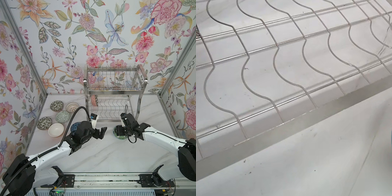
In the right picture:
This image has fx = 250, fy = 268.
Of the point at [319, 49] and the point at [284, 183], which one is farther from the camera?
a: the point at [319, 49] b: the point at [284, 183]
a
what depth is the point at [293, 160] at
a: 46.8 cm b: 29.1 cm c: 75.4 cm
b
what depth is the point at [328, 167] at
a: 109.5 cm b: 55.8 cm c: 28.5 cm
c
